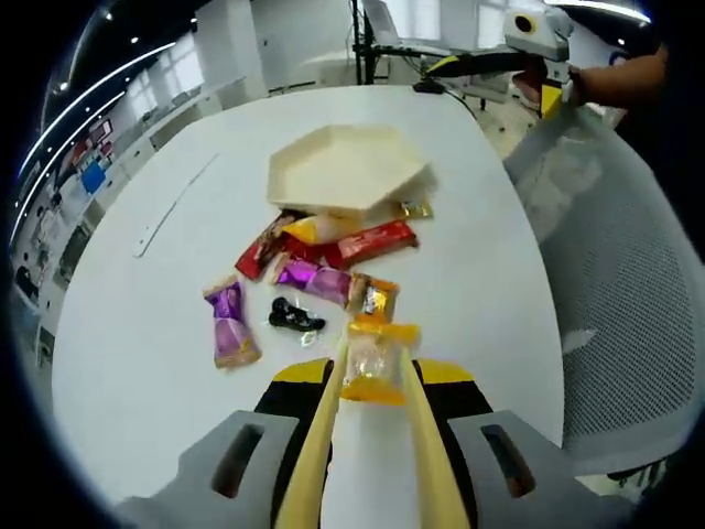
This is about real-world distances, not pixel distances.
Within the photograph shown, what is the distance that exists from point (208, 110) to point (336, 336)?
126.99 inches

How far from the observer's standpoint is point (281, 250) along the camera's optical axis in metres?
0.230

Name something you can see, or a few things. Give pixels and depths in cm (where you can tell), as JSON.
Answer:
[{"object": "white table", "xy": [132, 353]}, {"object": "yellow-wrapped snack", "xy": [372, 375], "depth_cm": 13.8}, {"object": "grey mesh chair", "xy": [617, 276]}, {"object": "thin white strip", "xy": [171, 204]}, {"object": "beige hexagonal tray", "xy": [347, 165], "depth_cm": 30.7}]

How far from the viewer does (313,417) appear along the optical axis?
6.3 centimetres

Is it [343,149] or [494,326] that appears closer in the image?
[494,326]

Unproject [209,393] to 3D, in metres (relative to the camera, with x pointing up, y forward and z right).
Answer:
(-0.119, 0.147, -0.145)

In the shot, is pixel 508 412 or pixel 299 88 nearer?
pixel 508 412

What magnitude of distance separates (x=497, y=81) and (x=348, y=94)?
7.763 ft

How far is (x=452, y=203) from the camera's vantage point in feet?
0.851

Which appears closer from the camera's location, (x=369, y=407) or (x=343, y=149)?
(x=369, y=407)

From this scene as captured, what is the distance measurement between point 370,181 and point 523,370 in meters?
0.266

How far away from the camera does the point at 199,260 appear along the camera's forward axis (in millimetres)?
233

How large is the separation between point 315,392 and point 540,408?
0.606 ft

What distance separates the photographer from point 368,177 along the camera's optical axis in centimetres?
28.5

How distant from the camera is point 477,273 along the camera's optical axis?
0.668 feet

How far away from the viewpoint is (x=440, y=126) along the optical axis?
1.289 feet

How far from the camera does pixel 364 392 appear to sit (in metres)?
0.131

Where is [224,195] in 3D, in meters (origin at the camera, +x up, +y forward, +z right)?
(0.103, 0.304, -0.231)
